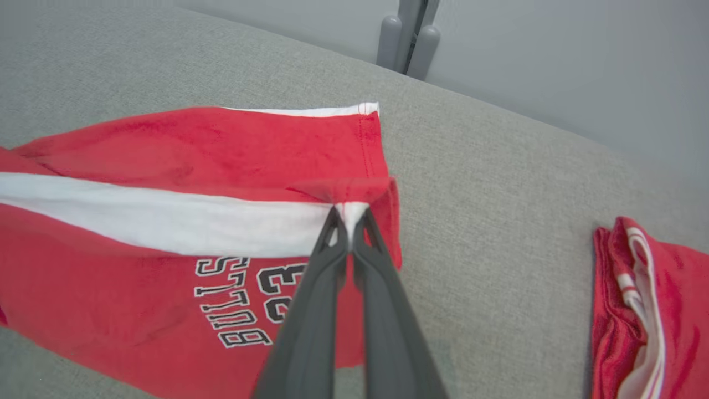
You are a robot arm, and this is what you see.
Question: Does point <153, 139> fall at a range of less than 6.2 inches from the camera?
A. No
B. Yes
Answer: A

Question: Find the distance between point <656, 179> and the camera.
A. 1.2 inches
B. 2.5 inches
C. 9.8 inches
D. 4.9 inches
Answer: C

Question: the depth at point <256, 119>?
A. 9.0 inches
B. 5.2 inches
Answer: A

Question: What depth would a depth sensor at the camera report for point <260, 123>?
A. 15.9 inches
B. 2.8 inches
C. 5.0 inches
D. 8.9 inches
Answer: D

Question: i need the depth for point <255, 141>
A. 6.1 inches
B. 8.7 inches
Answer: B

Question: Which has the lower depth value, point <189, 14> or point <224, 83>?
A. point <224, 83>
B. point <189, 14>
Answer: A

